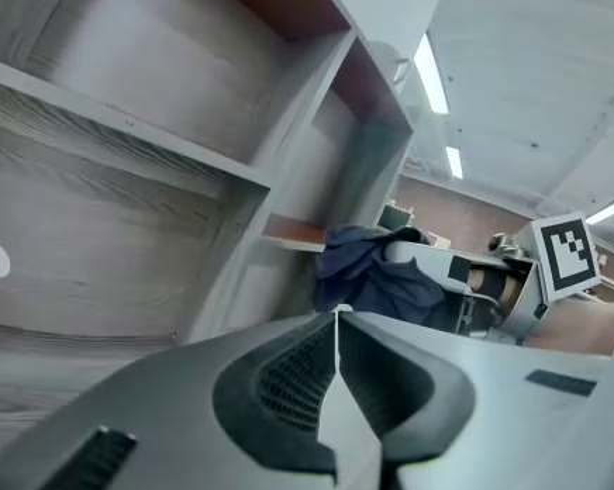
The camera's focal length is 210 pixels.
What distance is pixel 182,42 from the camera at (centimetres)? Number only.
17.6
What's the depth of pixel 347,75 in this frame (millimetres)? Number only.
273
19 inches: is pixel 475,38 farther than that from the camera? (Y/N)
Y
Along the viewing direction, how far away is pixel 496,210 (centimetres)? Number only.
330.6
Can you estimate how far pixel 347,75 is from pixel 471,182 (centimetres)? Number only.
472.0
